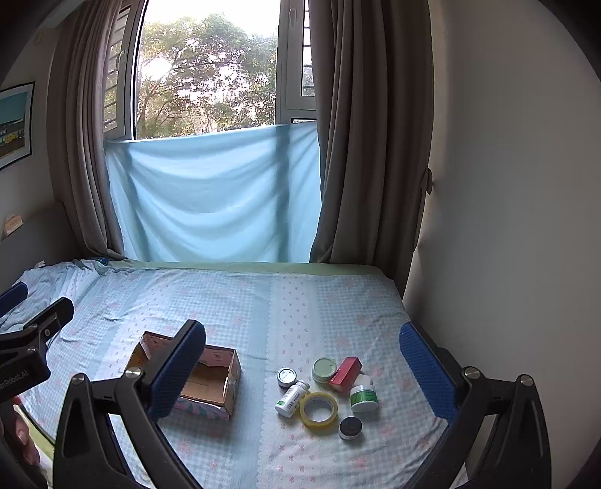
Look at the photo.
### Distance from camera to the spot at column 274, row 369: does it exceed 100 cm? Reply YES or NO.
NO

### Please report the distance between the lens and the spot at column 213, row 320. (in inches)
The spot at column 213, row 320 sits about 30.1 in away.

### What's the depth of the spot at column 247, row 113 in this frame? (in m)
Estimated at 0.952 m.

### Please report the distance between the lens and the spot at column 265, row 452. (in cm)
Roughly 39.8 cm.

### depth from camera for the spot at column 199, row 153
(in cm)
I'd say 100.3 cm.

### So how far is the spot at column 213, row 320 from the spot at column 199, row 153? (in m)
Straight line: 0.814 m.

